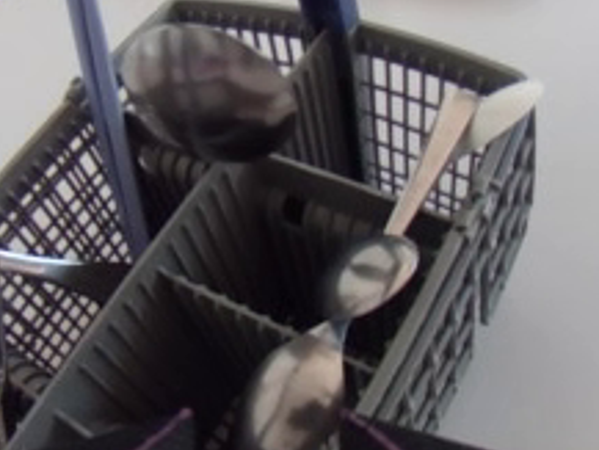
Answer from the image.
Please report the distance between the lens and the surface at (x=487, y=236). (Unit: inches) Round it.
7
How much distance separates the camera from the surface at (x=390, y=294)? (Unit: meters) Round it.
0.16
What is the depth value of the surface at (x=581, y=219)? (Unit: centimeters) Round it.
29
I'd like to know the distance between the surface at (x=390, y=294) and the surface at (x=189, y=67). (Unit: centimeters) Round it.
7
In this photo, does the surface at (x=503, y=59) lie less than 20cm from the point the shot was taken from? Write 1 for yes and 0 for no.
0
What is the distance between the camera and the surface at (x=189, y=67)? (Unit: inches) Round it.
6
